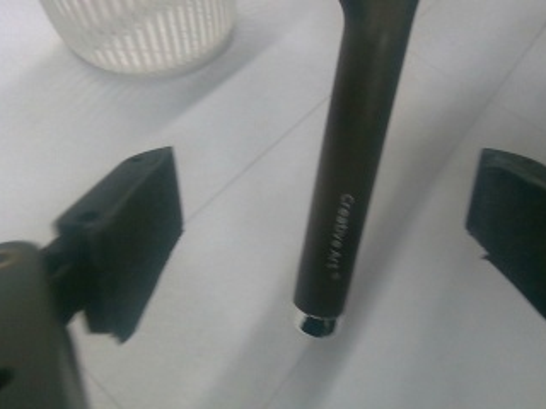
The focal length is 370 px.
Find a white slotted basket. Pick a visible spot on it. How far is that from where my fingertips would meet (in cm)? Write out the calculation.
Where the fingertips would meet: at (318, 188), depth ≈ 10.8 cm
White slotted basket: at (135, 36), depth ≈ 21.9 cm
Ahead = object depth - fingertip depth = 21.9 - 10.8 = 11.1 cm
Right of the fingertips ≈ -10.4 cm
Down from the fingertips ≈ -9.6 cm
Straight-line distance = √(ahead² + right² + down²) = √(11.1² + (-10.4)² + (-9.6)²) = 18.0 cm
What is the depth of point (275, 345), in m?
0.18
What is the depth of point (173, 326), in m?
0.17
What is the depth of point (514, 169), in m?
0.09
